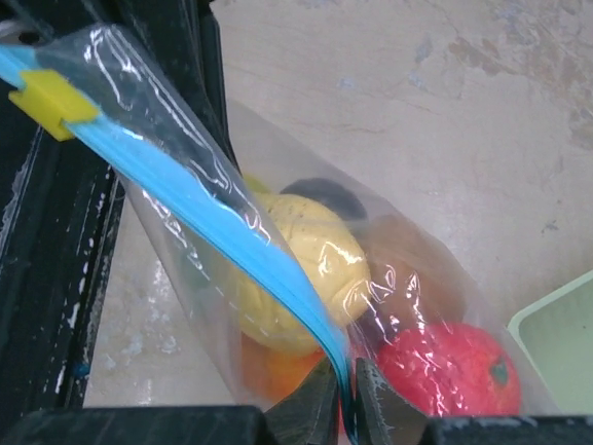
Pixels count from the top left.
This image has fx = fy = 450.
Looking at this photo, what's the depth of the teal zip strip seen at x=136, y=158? approx. 11 centimeters
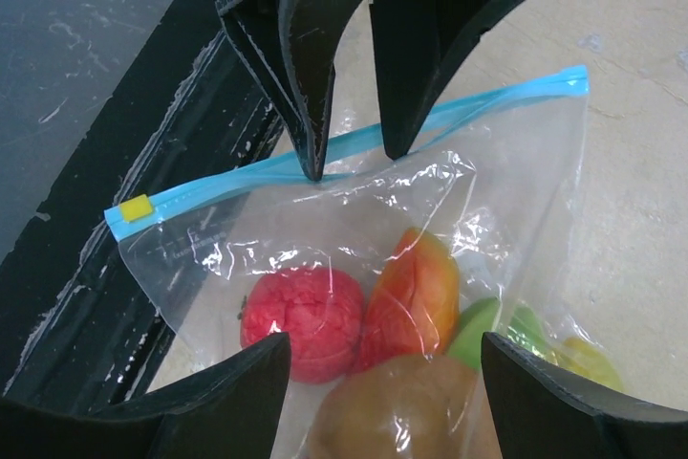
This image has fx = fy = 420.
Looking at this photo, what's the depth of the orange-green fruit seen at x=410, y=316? approx. 22 centimeters
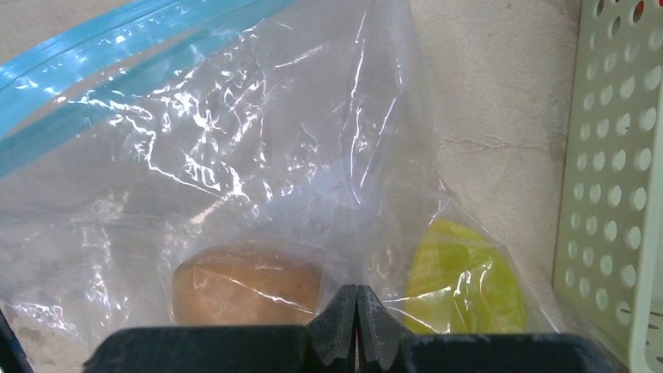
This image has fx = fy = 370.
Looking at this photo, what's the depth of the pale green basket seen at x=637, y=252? approx. 14 centimeters
